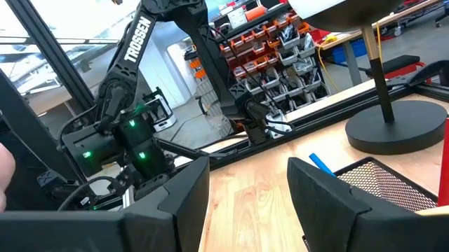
side-to-side offset of the blue pen from fingertips
In m, please. A rough figure will do. Tell me briefly.
It's 0.08 metres right.
How far should I advance the hand so its fingertips are level with the blue pen (m)? A rough figure will do. Tell me briefly.
0.12 metres along the approach axis.
